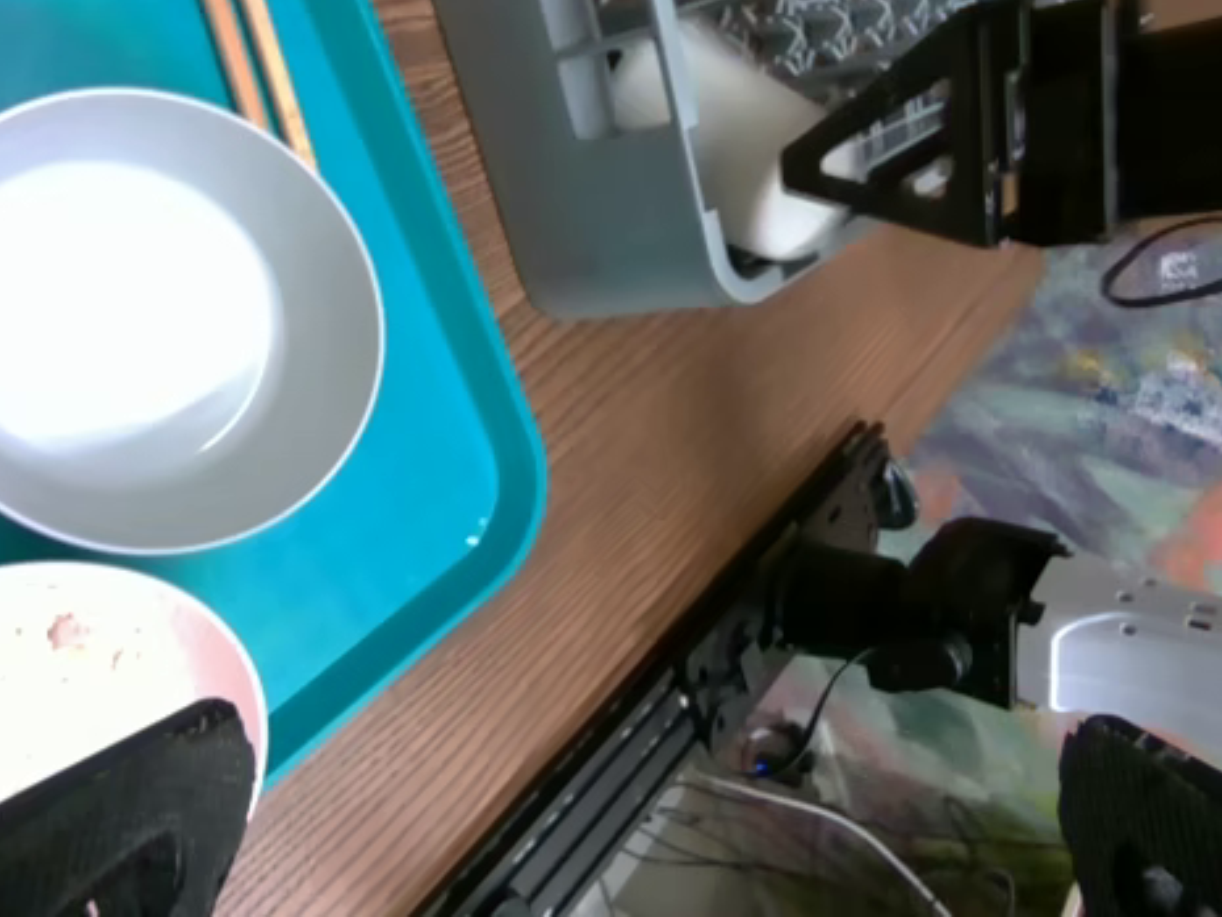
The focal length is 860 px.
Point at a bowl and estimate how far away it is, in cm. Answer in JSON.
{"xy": [127, 308], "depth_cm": 25.2}
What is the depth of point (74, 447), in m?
0.24
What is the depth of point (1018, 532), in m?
0.42
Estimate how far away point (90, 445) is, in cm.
24.7
